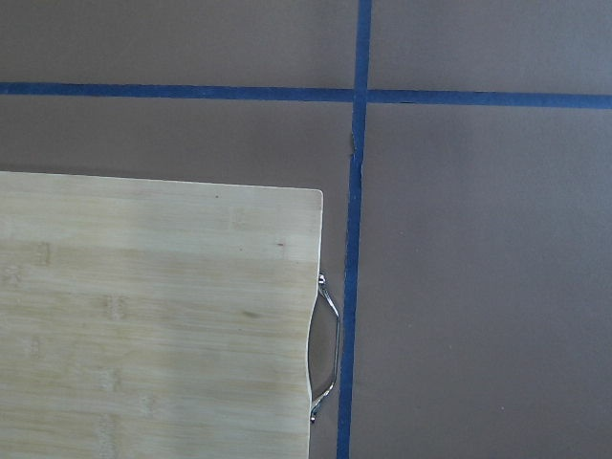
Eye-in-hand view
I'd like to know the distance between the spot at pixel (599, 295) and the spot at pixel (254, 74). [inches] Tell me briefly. ~12.5 in
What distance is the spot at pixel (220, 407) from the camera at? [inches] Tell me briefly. Looks like 13.6 in.
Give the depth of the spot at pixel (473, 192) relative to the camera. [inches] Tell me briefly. 13.4 in or so.
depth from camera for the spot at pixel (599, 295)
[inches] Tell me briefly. Looks like 13.3 in.
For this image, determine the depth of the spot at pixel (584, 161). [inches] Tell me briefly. It's roughly 13.2 in from the lens.
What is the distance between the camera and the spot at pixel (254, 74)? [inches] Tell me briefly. About 13.8 in from the camera.
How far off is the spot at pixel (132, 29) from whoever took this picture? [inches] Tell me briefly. That's 14.0 in.
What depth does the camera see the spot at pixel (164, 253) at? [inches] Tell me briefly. The depth is 13.6 in.
